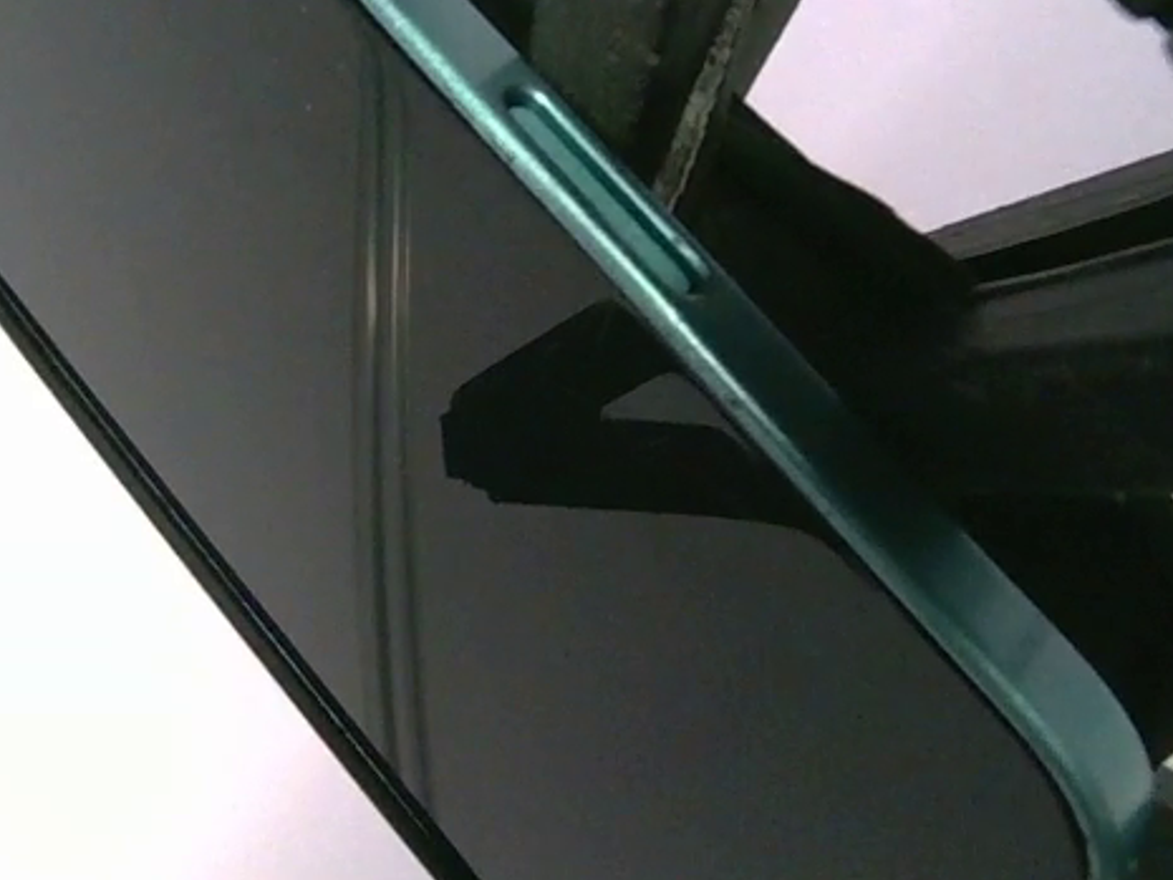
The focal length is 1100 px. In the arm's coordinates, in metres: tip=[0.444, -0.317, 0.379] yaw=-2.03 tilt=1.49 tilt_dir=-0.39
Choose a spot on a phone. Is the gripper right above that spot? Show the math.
Phone: pixel (747, 757)
Where the gripper would land: (516, 811)
Error right in the picture ≈ 0.025 m
Error up in the picture ≈ -0.011 m (measured in the arm's xy plane; from this camera angle, the point appears above the landing spot)
Picture right, in the arm's axes = (cos(yaw), sin(yaw)) = (cos(-2.03), sin(-2.03)) = (-0.443, -0.896)
Picture up, in the arm's axes = (-sin(yaw), cos(yaw)) = (0.896, -0.443)
Move = error right × picture right + error up × picture up = 0.025 × (-0.443, -0.896) + (-0.011) × (0.896, -0.443) = (-0.021, -0.018) m
Target = tip + move = (0.444, -0.317) + (-0.021, -0.018) = (0.423, -0.335) m
Distance to move = √((-0.021)² + (-0.018)²) = 0.028 m
Lined up (within 0.02 m)? 0.028 ≥ 0.02, so no
